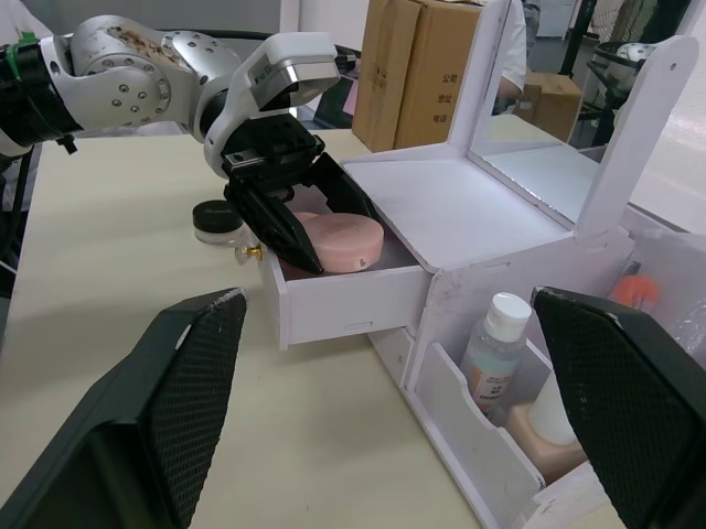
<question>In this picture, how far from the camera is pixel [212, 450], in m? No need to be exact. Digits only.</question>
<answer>0.08</answer>
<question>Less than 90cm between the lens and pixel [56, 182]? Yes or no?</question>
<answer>yes</answer>
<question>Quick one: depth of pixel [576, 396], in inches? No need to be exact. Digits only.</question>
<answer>3</answer>
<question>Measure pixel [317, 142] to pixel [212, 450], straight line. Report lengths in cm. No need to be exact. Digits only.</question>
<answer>24</answer>
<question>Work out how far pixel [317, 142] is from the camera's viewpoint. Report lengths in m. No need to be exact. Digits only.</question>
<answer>0.30</answer>
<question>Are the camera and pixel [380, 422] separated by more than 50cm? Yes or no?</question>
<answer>no</answer>
